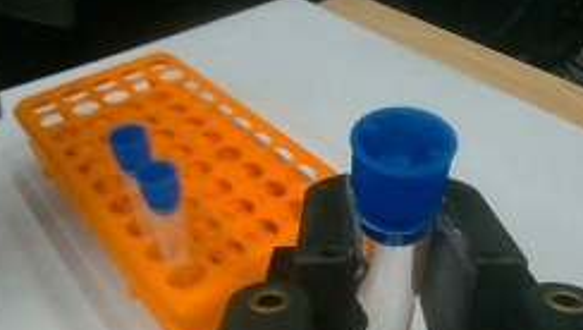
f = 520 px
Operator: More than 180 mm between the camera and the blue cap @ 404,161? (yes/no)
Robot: No.
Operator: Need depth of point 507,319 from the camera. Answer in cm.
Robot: 7.1 cm or so.
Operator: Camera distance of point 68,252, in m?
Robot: I'd estimate 0.335 m.
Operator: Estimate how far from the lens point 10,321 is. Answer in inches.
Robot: The camera is 11.7 in from point 10,321.
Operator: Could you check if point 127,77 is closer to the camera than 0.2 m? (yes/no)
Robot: No.
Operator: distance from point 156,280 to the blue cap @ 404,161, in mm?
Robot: It comes to 203 mm.
